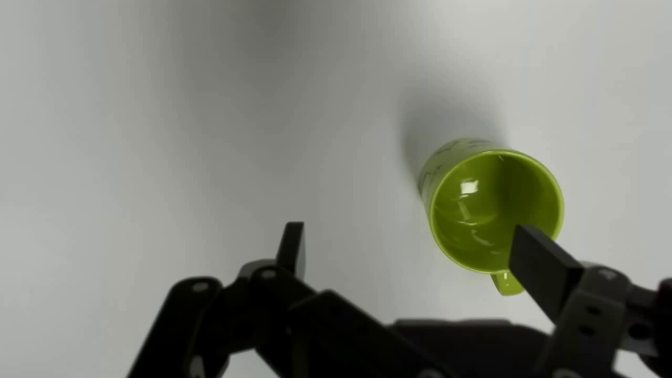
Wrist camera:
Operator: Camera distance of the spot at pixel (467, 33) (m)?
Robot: That's 0.316 m.
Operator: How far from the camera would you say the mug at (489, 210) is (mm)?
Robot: It's roughly 345 mm from the lens.
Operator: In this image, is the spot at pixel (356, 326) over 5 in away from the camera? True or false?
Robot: false
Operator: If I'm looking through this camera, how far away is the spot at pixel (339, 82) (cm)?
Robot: Close to 33.8 cm.
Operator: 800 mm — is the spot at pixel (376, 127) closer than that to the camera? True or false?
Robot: true
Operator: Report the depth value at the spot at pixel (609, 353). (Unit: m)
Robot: The depth is 0.077 m.
